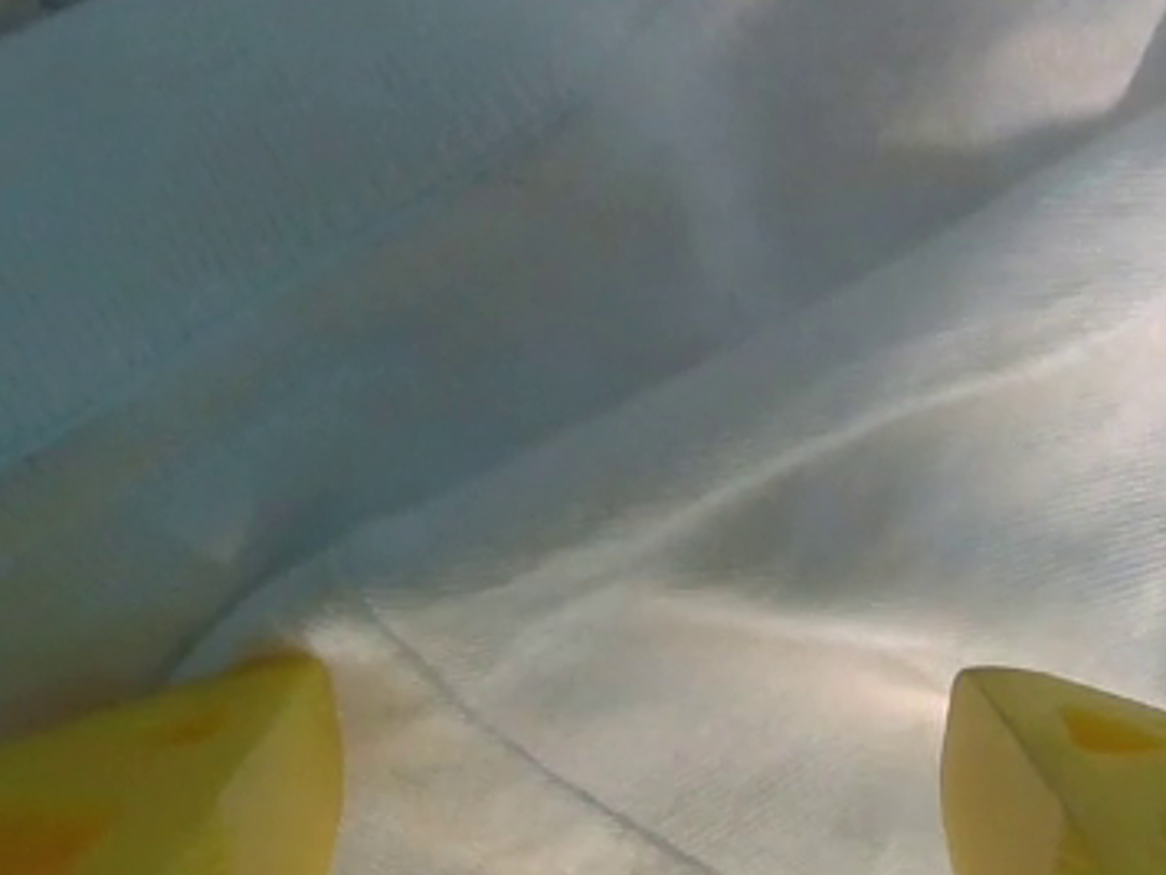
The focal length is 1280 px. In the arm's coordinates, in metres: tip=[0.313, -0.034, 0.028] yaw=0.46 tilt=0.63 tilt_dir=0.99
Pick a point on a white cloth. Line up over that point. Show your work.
White cloth: pixel (974, 142)
Going straight down, the gripper lands at: (546, 653)
Error right in the picture ≈ 0.047 m
Error up in the picture ≈ 0.040 m
Picture right, in the arm's axes = (cos(yaw), sin(yaw)) = (cos(0.46), sin(0.46)) = (0.896, 0.444)
Picture up, in the arm's axes = (-sin(yaw), cos(yaw)) = (-0.444, 0.896)
Move = error right × picture right + error up × picture up = 0.047 × (0.896, 0.444) + 0.040 × (-0.444, 0.896) = (0.024, 0.057) m
New position = tip + move = (0.313, -0.034) + (0.024, 0.057) = (0.337, 0.023) m
Length of the move = √(0.024² + 0.057²) = 0.062 m
Lined up to begin with (within 0.02 m)? 0.062 ≥ 0.02, so no
